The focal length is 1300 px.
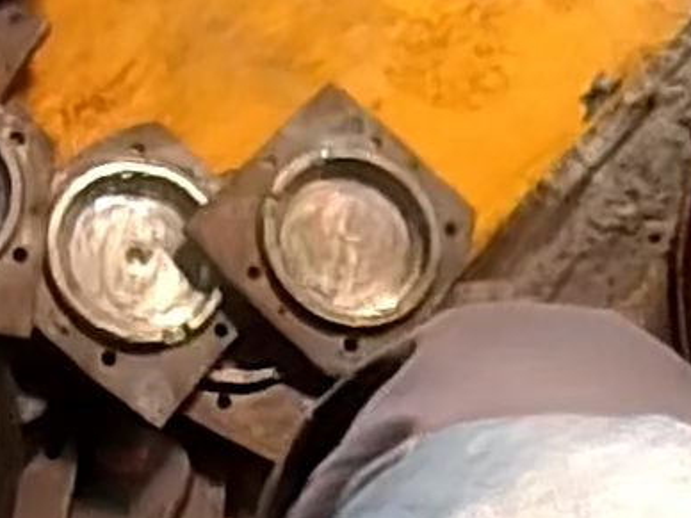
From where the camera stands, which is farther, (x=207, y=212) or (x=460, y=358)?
(x=207, y=212)

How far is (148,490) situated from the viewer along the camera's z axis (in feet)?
2.622

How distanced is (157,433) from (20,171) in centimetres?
18.1

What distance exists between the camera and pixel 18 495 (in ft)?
2.505

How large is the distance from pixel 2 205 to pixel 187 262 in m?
0.123

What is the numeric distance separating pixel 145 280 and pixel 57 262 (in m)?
0.058

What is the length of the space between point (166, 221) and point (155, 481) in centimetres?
16.2

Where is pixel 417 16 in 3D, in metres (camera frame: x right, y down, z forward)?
(0.052, -0.174, 0.930)

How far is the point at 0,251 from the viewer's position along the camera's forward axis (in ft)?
2.480

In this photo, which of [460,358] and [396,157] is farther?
[396,157]

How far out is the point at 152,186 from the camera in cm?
82.3

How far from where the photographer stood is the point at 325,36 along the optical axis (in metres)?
0.925

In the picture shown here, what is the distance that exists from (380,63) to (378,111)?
0.129 ft

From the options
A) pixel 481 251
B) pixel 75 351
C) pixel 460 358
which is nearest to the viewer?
pixel 460 358

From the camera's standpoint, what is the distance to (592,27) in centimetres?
93.2

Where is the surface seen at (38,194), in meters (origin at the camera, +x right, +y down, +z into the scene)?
(-0.188, -0.039, 0.779)

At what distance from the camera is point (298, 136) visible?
0.848 metres

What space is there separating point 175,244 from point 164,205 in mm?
26

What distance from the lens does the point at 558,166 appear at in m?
0.886

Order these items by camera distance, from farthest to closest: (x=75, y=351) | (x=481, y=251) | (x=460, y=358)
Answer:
(x=481, y=251), (x=75, y=351), (x=460, y=358)

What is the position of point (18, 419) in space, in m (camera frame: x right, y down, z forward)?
(-0.193, 0.095, 0.760)

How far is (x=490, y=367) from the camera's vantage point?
1.041 ft

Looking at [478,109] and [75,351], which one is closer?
[75,351]
